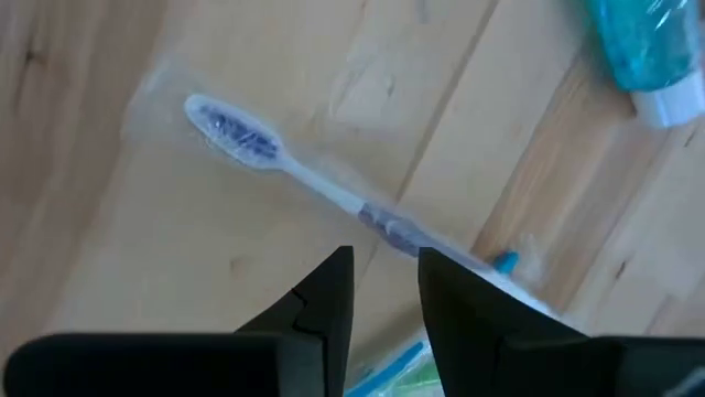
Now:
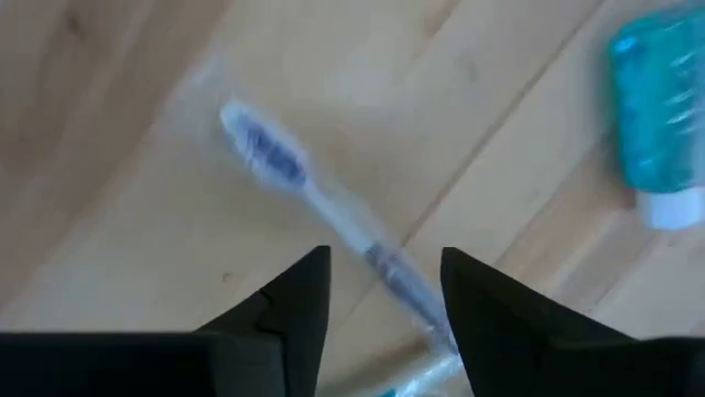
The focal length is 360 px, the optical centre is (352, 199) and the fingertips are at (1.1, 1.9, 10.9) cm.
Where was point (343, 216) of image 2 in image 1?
[329, 183]
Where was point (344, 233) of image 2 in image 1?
[333, 199]
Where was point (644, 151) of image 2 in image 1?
[630, 48]
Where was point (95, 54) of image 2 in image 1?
[59, 79]
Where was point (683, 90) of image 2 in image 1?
out of view
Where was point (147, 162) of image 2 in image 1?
[131, 167]
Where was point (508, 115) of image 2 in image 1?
[474, 48]
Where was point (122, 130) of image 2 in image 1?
[101, 142]
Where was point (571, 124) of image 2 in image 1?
[545, 41]
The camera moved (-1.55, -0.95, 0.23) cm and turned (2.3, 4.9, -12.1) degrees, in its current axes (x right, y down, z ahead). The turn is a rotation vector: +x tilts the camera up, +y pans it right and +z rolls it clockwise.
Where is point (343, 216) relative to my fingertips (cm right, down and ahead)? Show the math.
In image 1: (329, 183)
Lens distortion: small
With the camera's turn undone = (329, 183) rotated by (-2.3, -4.9, 12.1) degrees = (301, 190)
Shift in x = 301 - 343 = -42 px
Pixels from centre = 301 - 352 = -51 px
Depth = (focal length · move right - pixels from centre · move ahead) / shift = (360 · (-1.55) - (-51) · 0.23) / (-42) = (-558 - (-11.73)) / (-42) = -546.27 / (-42) = 13.0 cm
Right of the camera = (x - centre x) · depth / focal length = (343 - 352) · 13.0 / 360 = -0.3 cm
Down from the camera = (y - centre y) · depth / focal length = (216 - 199) · 13.0 / 360 = 0.6 cm
From the fingertips = (right, down, depth) - fingertips = (-0.3, 0.6, 13.0) - (1.1, 1.9, 10.9) = (-1.4, -1.3, 2.1) cm
Between the fingers? no
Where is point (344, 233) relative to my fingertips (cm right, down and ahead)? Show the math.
In image 1: (333, 199)
Lens distortion: small
With the camera's turn undone = (333, 199) rotated by (-2.3, -4.9, 12.1) degrees = (301, 206)
Shift in x = 301 - 344 = -43 px
Pixels from centre = 301 - 352 = -51 px
Depth = (focal length · move right - pixels from centre · move ahead) / shift = (360 · (-1.55) - (-51) · 0.23) / (-43) = (-558 - (-11.73)) / (-43) = -546.27 / (-43) = 12.7 cm
Right of the camera = (x - centre x) · depth / focal length = (344 - 352) · 12.7 / 360 = -0.3 cm
Down from the camera = (y - centre y) · depth / focal length = (233 - 199) · 12.7 / 360 = 1.2 cm
From the fingertips = (right, down, depth) - fingertips = (-0.3, 1.2, 12.7) - (1.1, 1.9, 10.9) = (-1.4, -0.7, 1.8) cm
Between the fingers? no
